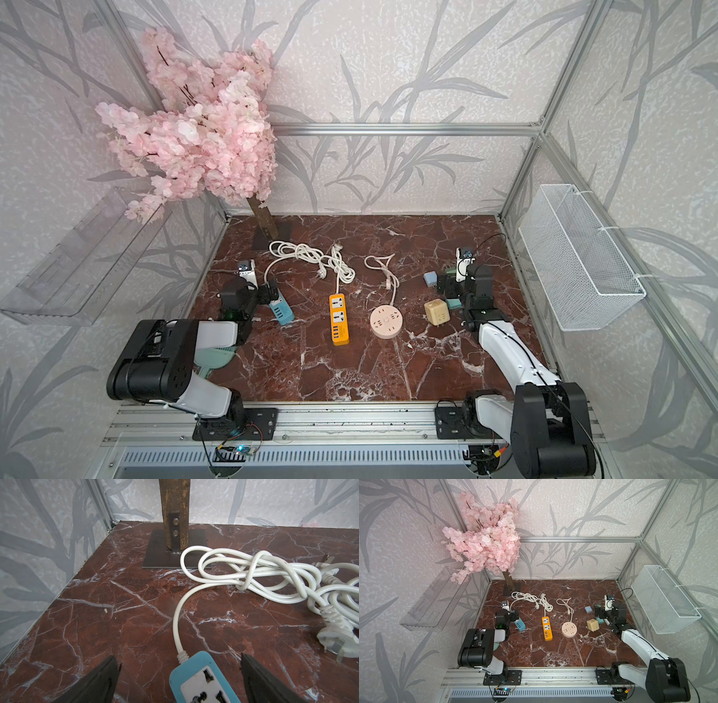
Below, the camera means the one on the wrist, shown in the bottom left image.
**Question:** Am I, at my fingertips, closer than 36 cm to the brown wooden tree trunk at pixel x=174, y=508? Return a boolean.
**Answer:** True

